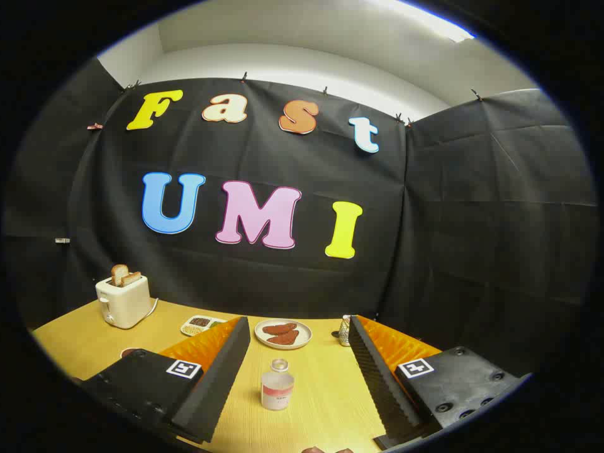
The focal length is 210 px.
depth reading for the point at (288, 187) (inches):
35.3
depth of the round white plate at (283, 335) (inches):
23.7
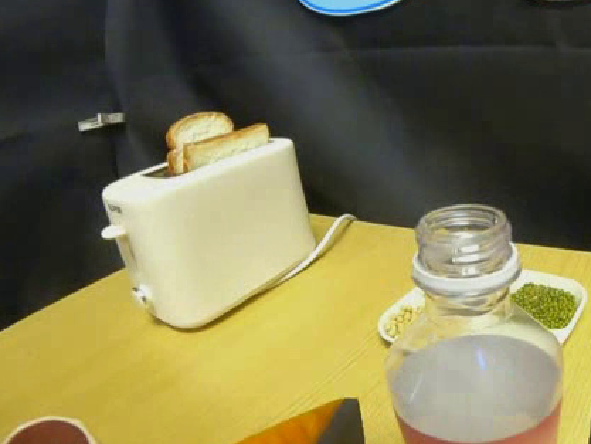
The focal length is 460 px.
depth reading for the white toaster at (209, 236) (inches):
18.1
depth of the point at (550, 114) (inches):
18.9
